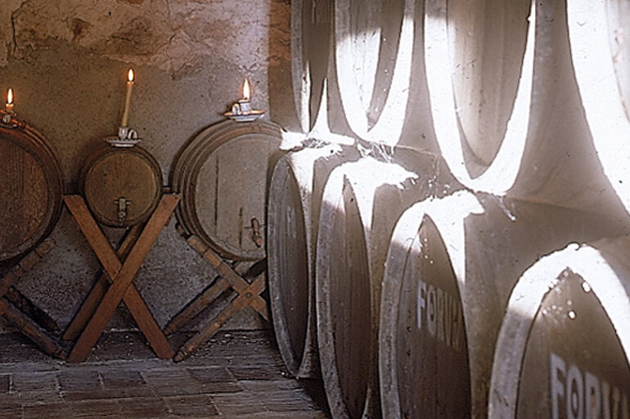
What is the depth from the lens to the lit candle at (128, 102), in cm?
489.5
